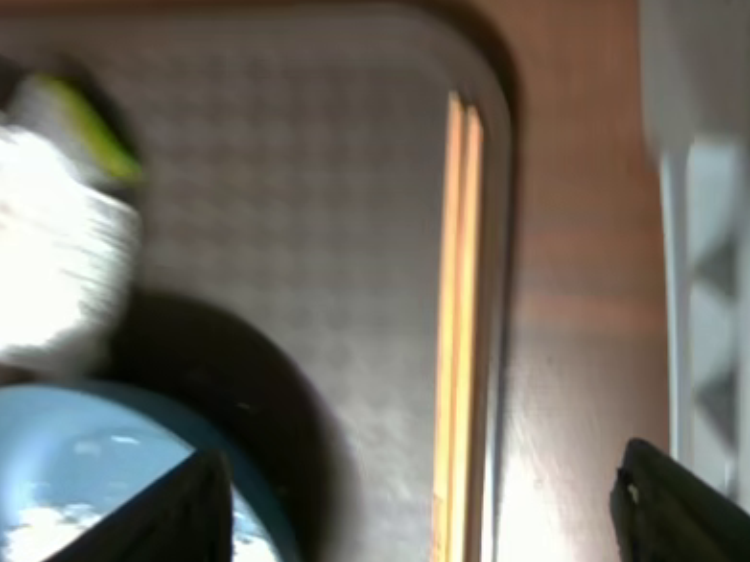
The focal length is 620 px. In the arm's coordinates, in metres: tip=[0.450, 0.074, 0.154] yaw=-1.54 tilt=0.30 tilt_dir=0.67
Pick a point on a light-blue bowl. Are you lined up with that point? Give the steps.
Light-blue bowl: at (37, 445)
Spot straight below the gripper: (486, 284)
Offset right in the picture ~ -0.219 m
Offset up in the picture ~ -0.091 m
Picture right, in the arm's axes = (cos(yaw), sin(yaw)) = (cos(-1.54), sin(-1.54)) = (0.031, -1.000)
Picture up, in the arm's axes = (-sin(yaw), cos(yaw)) = (1.000, 0.031)
Move = offset right * picture right + offset up * picture up = -0.219 * (0.031, -1.000) + (-0.091) * (1.000, 0.031) = (-0.098, 0.216) m
Goal = tip + move = (0.450, 0.074) + (-0.098, 0.216) = (0.352, 0.290) m
Length of the move = sqrt((-0.098)**2 + 0.216**2) = 0.237 m
Lined up (within 0.02 m)? 0.237 >= 0.02, so no
